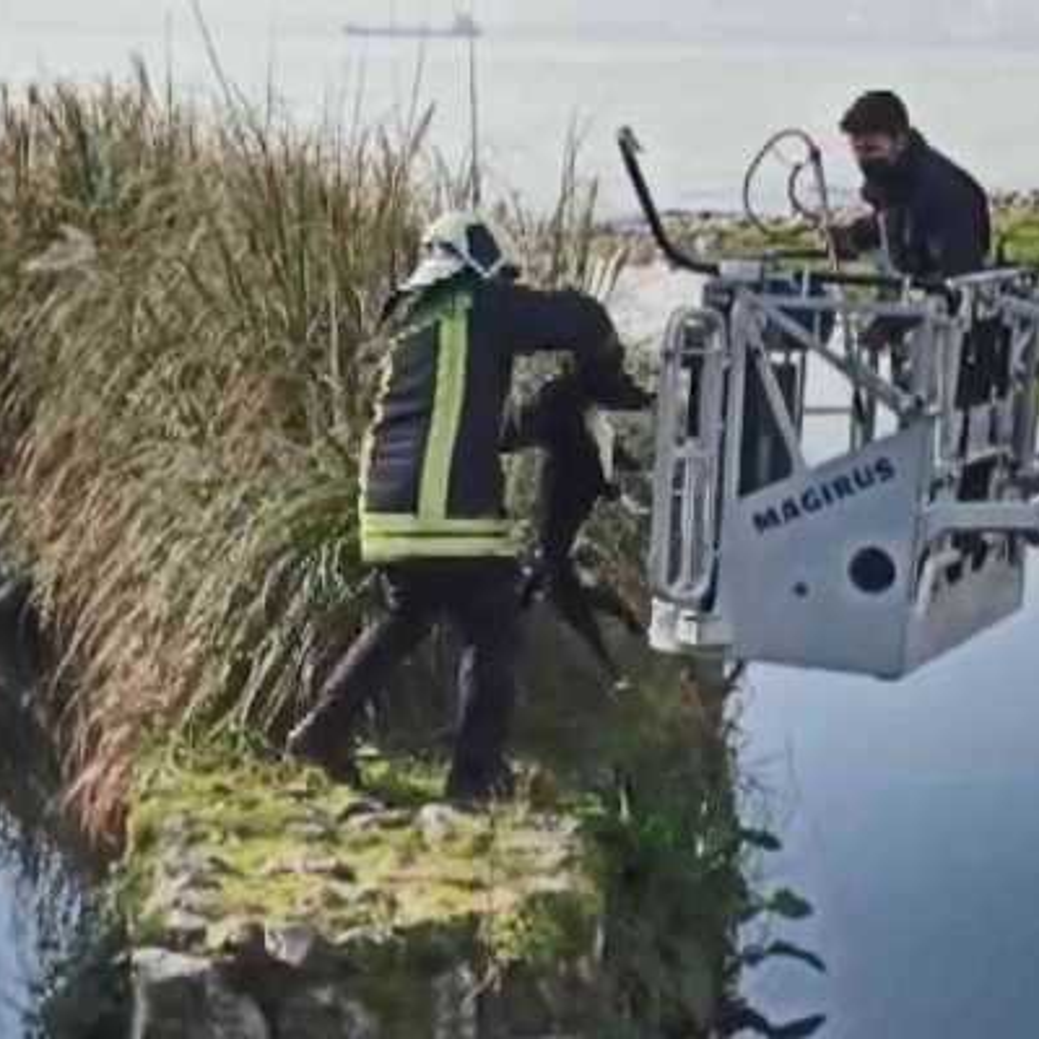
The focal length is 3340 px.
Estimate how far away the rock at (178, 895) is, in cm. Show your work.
Endpoints: (142, 900), (225, 903)
True size ≈ 24.6 cm
Size in the image = sqrt((225 - 142)^2 + (903 - 900)^2) = 83 px
Distance from the camera = focal length * true size / size in the image = 3340 * 24.6 / 83 = 989.9 cm
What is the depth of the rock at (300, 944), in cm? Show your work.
Endpoints: (263, 947), (329, 947)
True size ≈ 18.7 cm
Size in the image = 329 - 263 = 66 px
Distance from the camera = focal length * true size / size in the image = 3340 * 18.7 / 66 = 946.3 cm
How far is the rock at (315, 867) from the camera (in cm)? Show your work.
Endpoints: (266, 864), (356, 871)
True size ≈ 27.3 cm
Size in the image = sqrt((356 - 266)^2 + (871 - 864)^2) = 90 px
Distance from the camera = focal length * true size / size in the image = 3340 * 27.3 / 90 = 1013.1 cm
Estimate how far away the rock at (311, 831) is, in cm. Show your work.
Endpoints: (285, 832), (338, 826)
True size ≈ 17.1 cm
Size in the image = sqrt((338 - 285)^2 + (832 - 826)^2) = 53 px
Distance from the camera = focal length * true size / size in the image = 3340 * 17.1 / 53 = 1077.6 cm
